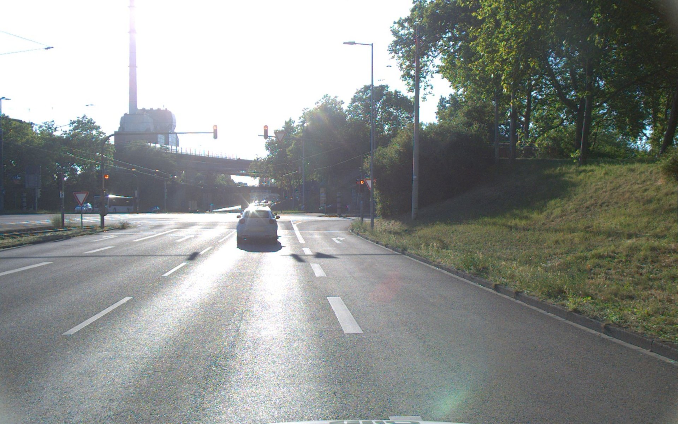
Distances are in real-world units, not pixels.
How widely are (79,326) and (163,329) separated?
45.7 inches

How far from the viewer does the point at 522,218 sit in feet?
75.6

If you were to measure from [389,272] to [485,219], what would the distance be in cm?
1168

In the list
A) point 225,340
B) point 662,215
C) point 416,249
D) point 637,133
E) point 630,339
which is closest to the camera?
point 225,340

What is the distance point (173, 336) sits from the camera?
22.2ft

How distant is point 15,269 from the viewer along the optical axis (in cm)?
1354

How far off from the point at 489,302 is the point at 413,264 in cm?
632

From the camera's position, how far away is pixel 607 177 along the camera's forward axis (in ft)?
80.0

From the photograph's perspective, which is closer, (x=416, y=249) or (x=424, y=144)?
(x=416, y=249)

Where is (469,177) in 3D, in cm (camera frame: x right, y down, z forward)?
(839, -202, 3827)

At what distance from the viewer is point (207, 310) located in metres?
8.57

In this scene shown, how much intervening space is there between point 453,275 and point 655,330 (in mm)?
6661

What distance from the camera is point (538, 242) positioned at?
1736 cm

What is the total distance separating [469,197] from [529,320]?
2632 cm

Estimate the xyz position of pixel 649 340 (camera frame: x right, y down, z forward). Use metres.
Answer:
(3.67, 1.52, 6.86)

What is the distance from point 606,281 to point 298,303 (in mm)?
6200

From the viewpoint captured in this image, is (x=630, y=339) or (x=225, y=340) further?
(x=630, y=339)

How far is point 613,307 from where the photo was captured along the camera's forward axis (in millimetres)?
8776

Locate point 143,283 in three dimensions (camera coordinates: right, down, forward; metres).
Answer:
(-4.04, 1.44, 11.43)

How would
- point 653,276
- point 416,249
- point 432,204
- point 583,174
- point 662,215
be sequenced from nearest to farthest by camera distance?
1. point 653,276
2. point 662,215
3. point 416,249
4. point 583,174
5. point 432,204

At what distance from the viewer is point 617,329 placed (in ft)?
24.7

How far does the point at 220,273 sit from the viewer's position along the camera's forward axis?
13.2m
